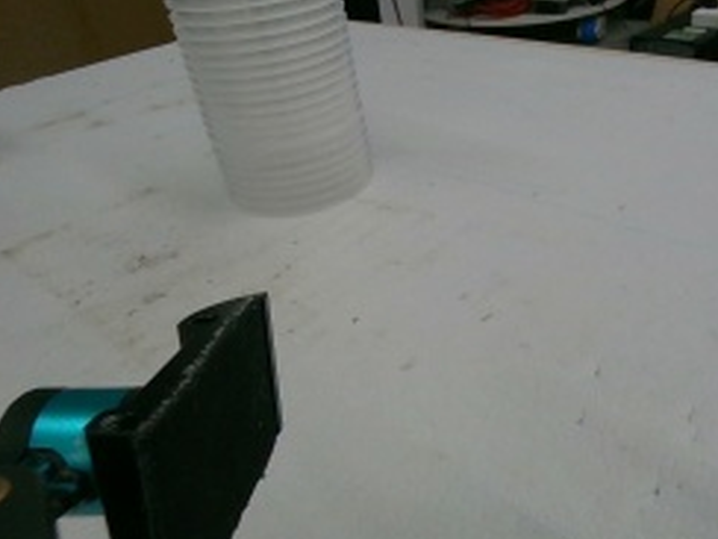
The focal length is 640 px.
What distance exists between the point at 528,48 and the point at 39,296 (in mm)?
355

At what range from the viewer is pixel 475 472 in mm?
154

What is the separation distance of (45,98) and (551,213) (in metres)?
0.434

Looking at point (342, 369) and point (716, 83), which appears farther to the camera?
point (716, 83)

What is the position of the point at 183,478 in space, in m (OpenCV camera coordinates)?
(-0.019, 0.024, 0.074)

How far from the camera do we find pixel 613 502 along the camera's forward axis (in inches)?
5.47

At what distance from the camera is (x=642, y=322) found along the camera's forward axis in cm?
18.9

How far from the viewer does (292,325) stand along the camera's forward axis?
22.2cm

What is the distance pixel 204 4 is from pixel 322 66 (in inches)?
1.89

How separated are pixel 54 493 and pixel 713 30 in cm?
157.2

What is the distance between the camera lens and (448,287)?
22.4cm

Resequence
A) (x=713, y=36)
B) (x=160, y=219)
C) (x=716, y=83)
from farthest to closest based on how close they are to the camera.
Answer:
1. (x=713, y=36)
2. (x=716, y=83)
3. (x=160, y=219)

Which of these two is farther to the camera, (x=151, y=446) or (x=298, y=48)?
(x=298, y=48)

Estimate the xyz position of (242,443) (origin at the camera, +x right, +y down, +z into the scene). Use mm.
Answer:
(-16, 24, 91)

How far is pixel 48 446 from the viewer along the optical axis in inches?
2.98

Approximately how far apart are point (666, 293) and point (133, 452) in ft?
0.593

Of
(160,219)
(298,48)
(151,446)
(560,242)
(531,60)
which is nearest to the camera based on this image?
(151,446)

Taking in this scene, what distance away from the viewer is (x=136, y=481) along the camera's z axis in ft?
0.218

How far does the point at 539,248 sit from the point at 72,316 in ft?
0.575

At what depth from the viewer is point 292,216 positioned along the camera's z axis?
290 mm

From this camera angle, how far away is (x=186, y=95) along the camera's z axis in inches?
19.01

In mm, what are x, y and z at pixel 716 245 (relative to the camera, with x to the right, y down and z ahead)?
(128, -9, 215)
